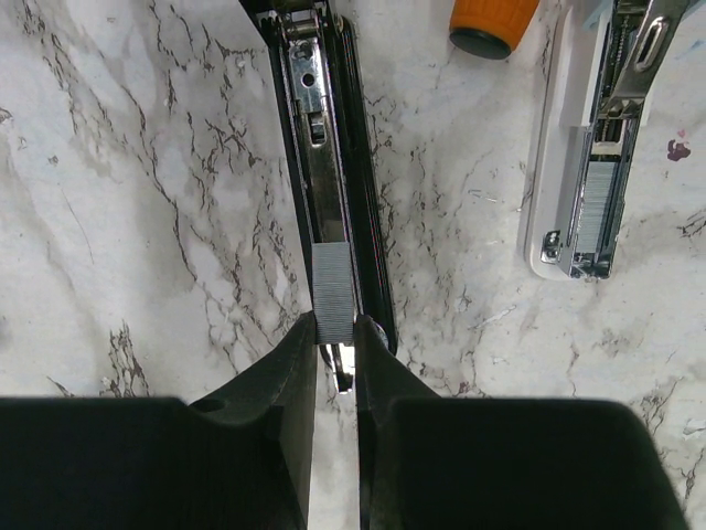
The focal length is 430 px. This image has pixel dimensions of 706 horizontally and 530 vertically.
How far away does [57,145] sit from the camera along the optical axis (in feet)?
0.598

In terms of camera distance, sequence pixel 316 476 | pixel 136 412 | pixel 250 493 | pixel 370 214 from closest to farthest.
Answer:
pixel 136 412
pixel 250 493
pixel 370 214
pixel 316 476

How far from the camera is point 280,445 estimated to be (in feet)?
0.231

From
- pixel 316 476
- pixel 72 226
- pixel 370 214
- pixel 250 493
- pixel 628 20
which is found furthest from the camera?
pixel 316 476

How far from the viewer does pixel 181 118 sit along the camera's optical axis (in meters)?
0.176

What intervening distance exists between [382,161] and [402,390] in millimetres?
116

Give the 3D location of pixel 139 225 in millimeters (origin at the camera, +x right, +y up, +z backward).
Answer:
(-98, 20, -193)

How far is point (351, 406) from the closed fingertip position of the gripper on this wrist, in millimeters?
89

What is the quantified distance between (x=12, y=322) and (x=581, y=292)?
27.6cm

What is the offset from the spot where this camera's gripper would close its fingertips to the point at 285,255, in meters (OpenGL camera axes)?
(-0.025, 0.025, -0.046)

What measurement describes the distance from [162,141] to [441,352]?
15.6 centimetres

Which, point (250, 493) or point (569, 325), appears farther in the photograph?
point (569, 325)

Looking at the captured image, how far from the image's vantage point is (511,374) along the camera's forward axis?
0.210m

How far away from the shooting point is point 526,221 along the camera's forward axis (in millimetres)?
183

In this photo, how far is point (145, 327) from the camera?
0.212 m

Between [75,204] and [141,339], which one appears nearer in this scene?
[75,204]

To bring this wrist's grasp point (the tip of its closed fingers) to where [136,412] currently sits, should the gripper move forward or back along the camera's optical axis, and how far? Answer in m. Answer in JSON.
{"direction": "back", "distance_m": 0.115}

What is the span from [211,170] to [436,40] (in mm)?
104

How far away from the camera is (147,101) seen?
17.4 centimetres

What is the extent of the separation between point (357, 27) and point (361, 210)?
0.224ft

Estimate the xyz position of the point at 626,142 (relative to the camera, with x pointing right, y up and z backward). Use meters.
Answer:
(0.092, 0.044, -0.146)

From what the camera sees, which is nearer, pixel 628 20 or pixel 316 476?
pixel 628 20

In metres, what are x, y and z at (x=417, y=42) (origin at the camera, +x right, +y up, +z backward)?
(0.023, 0.086, -0.162)

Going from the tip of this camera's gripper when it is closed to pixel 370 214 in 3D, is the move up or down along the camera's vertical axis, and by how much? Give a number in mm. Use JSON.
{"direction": "up", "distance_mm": 41}

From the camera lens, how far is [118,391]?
226mm

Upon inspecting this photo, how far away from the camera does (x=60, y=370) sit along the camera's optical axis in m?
0.224

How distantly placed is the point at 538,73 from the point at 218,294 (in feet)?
0.539
